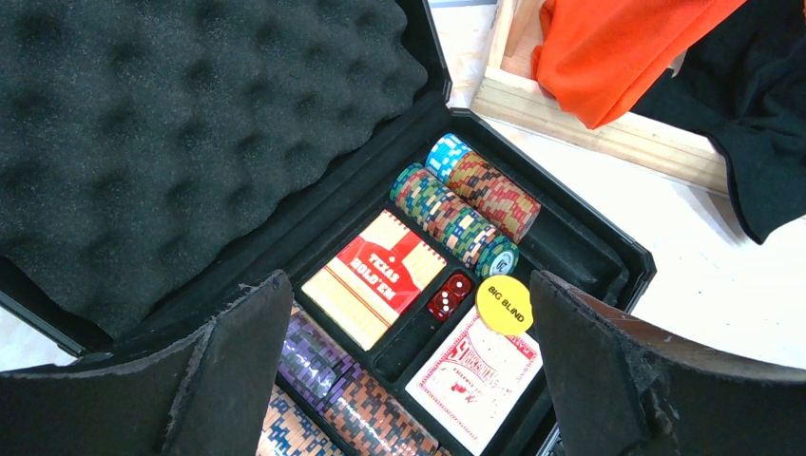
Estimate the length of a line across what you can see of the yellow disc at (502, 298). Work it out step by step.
Real span ≈ 4.6 cm
Edges: (499, 275), (508, 335)
Span in the image = √((508 - 499)² + (335 - 275)²) = 61 px
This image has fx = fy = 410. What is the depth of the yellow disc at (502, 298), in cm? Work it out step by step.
Depth = focal length × real span / span in the image = 410 × 4.6 / 61 = 30.9 cm
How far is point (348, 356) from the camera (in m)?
0.270
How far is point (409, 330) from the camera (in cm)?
31.5
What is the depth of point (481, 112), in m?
0.419
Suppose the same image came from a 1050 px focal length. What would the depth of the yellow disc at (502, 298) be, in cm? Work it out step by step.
Depth = focal length × real span / span in the image = 1050 × 4.6 / 61 = 79.2 cm
